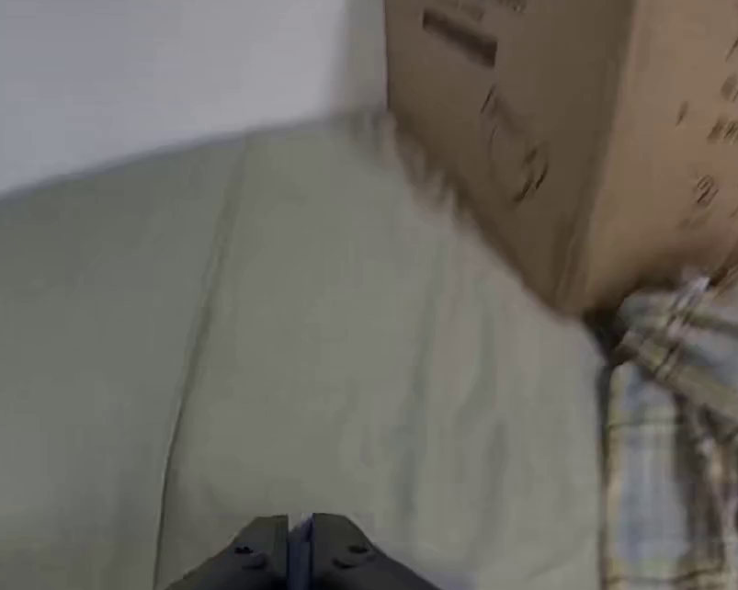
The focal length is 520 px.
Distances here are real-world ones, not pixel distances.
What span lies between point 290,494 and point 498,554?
16.7 cm

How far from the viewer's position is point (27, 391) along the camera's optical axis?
0.46m

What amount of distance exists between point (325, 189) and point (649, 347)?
1.530 ft

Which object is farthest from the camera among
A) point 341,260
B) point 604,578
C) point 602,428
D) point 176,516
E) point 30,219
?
point 30,219

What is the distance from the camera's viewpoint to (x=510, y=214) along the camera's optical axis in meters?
0.60

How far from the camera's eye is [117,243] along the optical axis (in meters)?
0.64

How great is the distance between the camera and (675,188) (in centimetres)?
45.1

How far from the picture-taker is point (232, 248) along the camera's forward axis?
0.62 metres

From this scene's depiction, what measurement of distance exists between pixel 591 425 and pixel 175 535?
361mm

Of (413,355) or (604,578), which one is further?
(413,355)

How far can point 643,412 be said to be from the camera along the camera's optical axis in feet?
1.32

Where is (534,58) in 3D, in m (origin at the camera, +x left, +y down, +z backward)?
(-0.169, -0.232, -0.472)

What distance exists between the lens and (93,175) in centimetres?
79.9

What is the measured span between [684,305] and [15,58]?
990 mm

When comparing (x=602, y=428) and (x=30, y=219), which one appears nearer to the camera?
(x=602, y=428)

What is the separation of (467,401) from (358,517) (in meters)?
0.14

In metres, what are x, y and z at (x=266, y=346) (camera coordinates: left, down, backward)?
(0.100, 0.051, -0.502)

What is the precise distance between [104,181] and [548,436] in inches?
29.88

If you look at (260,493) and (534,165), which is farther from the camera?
(534,165)

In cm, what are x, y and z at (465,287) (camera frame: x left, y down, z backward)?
(-10.5, -0.9, -56.3)

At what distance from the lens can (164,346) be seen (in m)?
0.50

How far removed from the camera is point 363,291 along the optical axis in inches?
22.04

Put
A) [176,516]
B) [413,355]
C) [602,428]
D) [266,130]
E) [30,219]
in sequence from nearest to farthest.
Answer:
[176,516], [602,428], [413,355], [30,219], [266,130]
